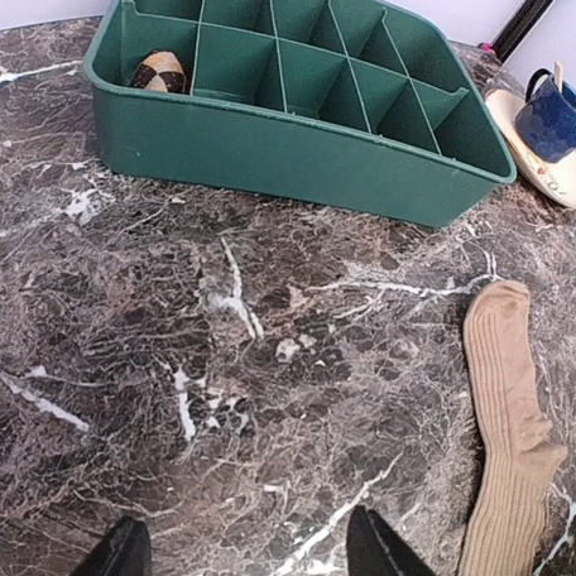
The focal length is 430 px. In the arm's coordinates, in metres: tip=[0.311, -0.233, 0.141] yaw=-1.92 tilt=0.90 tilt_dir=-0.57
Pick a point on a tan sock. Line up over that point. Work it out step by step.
Tan sock: pixel (507, 523)
Going straight down, the gripper lands at: (180, 515)
Gap right in the picture ~ 0.226 m
Gap up in the picture ~ -0.028 m
Picture right, in the arm's axes = (cos(yaw), sin(yaw)) = (cos(-1.92), sin(-1.92)) = (-0.342, -0.940)
Picture up, in the arm's axes = (-sin(yaw), cos(yaw)) = (0.940, -0.342)
Move = gap right * picture right + gap up * picture up = 0.226 * (-0.342, -0.940) + (-0.028) * (0.940, -0.342) = (-0.104, -0.203) m
Goal = tip + move = (0.311, -0.233) + (-0.104, -0.203) = (0.207, -0.436) m
Length of the move = sqrt((-0.104)**2 + (-0.203)**2) = 0.228 m
Lined up to begin with (within 0.02 m)? 0.228 >= 0.02, so no
